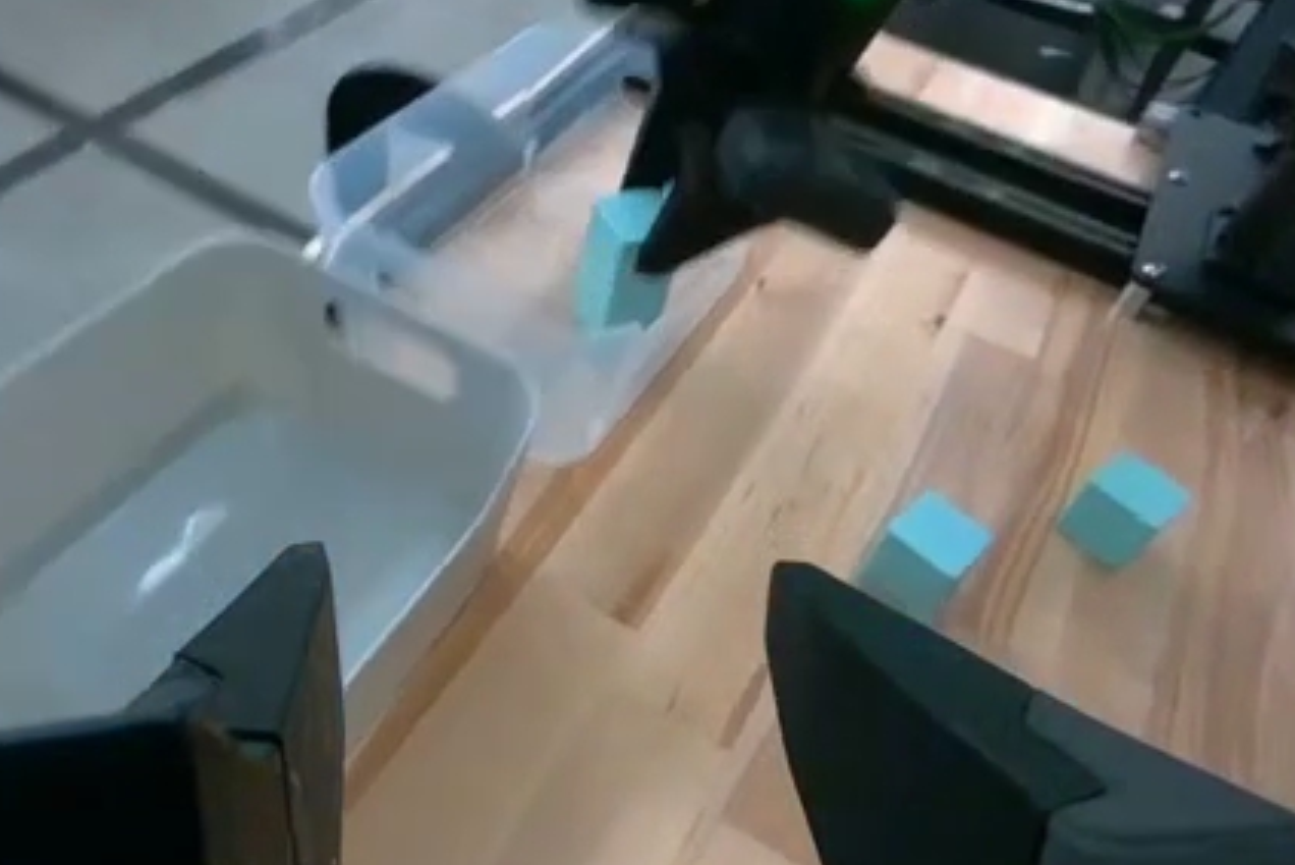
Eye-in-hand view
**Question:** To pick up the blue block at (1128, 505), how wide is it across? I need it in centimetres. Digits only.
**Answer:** 4.0

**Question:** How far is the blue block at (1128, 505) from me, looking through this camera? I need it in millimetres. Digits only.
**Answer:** 374

